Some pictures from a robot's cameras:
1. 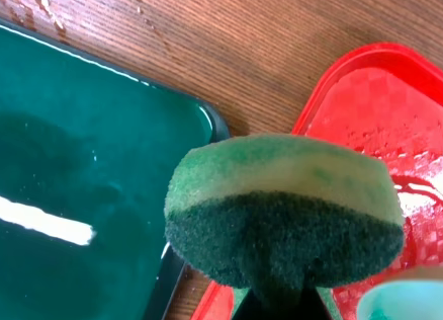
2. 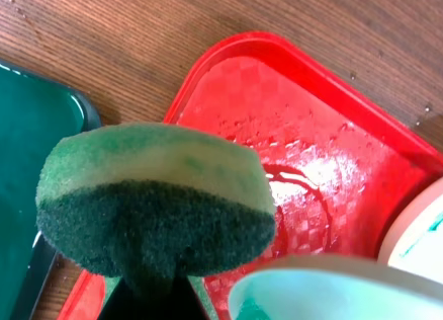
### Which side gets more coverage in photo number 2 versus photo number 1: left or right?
right

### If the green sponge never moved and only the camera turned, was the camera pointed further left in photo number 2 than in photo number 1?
no

